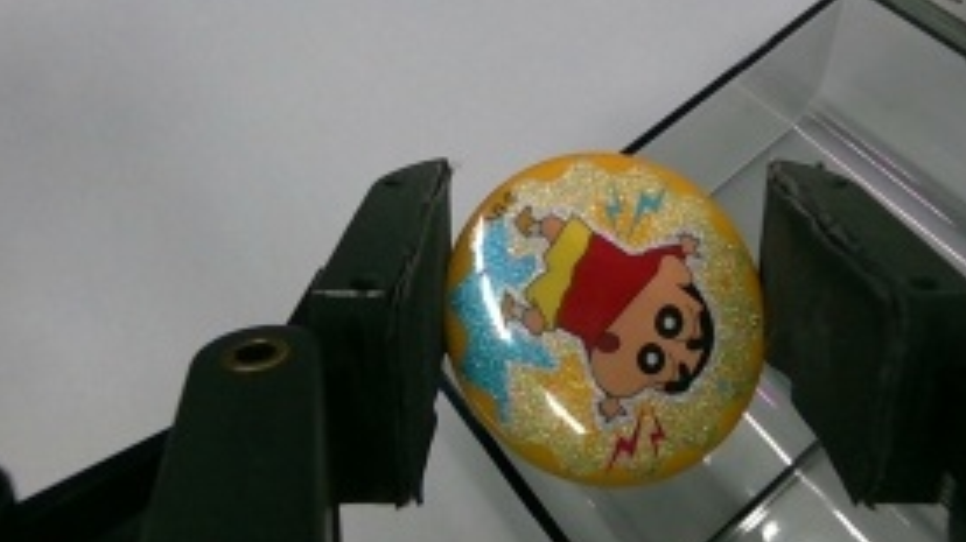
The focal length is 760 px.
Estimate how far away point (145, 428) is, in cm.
18.1
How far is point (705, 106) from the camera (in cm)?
15.7
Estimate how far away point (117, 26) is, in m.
0.261
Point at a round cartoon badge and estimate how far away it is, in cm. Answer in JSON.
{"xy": [607, 302], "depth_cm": 8.4}
